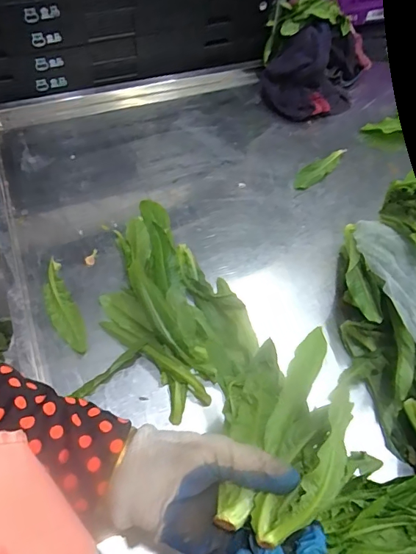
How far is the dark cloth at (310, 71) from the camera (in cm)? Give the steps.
Endpoints: (312, 20), (312, 118)
True span ~ 18.2 cm
Span in the image = 118 - 20 = 98 px
Focal length ~ 440 px
Distance = focal length * true span / span in the image = 440 * 18.2 / 98 = 81.7 cm
